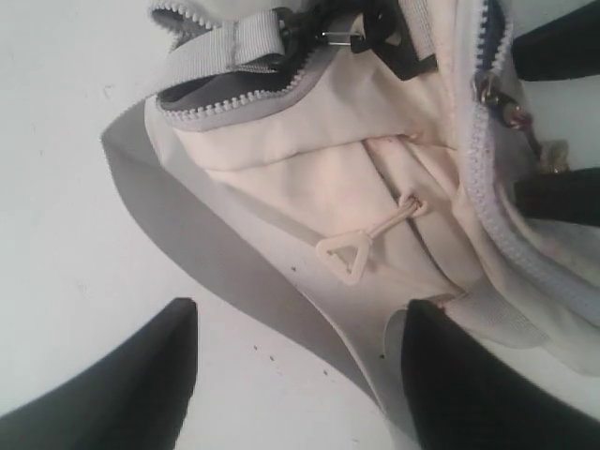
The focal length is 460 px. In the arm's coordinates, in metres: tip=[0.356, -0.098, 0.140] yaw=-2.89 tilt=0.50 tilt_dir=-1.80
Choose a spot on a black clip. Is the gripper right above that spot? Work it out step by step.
Black clip: pixel (375, 37)
Where the gripper would land: (238, 282)
Offset right in the picture ≈ 0.046 m
Offset up in the picture ≈ 0.107 m
Picture right, in the arm's axes = (cos(yaw), sin(yaw)) = (cos(-2.89), sin(-2.89)) = (-0.969, -0.249)
Picture up, in the arm's axes = (-sin(yaw), cos(yaw)) = (0.249, -0.969)
Move = offset right × picture right + offset up × picture up = 0.046 × (-0.969, -0.249) + 0.107 × (0.249, -0.969) = (-0.018, -0.115) m
New position = tip + move = (0.356, -0.098) + (-0.018, -0.115) = (0.338, -0.213) m
Distance to move = √((-0.018)² + (-0.115)²) = 0.116 m
Lined up (within 0.02 m)? 0.116 ≥ 0.02, so no
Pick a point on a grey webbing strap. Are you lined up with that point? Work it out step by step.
Grey webbing strap: pixel (206, 244)
Where the gripper would land: (238, 282)
Offset right in the picture ≈ -0.017 m
Offset up in the picture ≈ 0.021 m
Picture right, in the arm's axes = (cos(yaw), sin(yaw)) = (cos(-2.89), sin(-2.89)) = (-0.969, -0.249)
Picture up, in the arm's axes = (-sin(yaw), cos(yaw)) = (0.249, -0.969)
Move = offset right × picture right + offset up × picture up = -0.017 × (-0.969, -0.249) + 0.021 × (0.249, -0.969) = (0.022, -0.016) m
New position = tip + move = (0.356, -0.098) + (0.022, -0.016) = (0.378, -0.114) m
Distance to move = √(0.022² + (-0.016)²) = 0.027 m
Lined up (within 0.02 m)? 0.027 ≥ 0.02, so no
